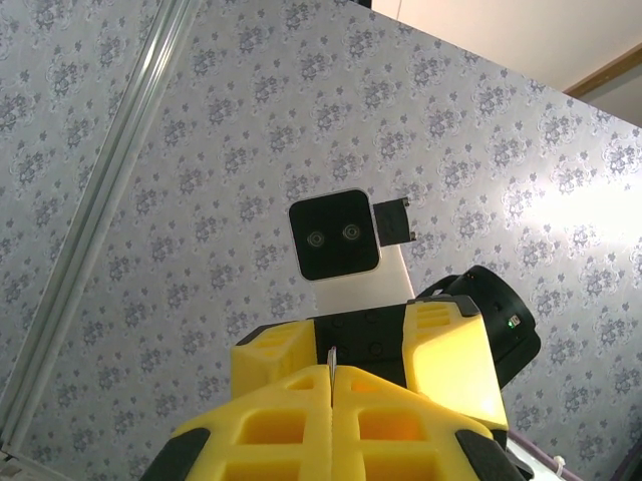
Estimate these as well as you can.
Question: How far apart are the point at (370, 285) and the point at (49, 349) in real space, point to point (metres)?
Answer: 0.743

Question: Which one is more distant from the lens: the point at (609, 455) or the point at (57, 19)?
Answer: point at (609, 455)

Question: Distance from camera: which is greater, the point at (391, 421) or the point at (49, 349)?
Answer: point at (49, 349)

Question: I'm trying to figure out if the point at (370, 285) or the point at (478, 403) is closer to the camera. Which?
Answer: point at (478, 403)

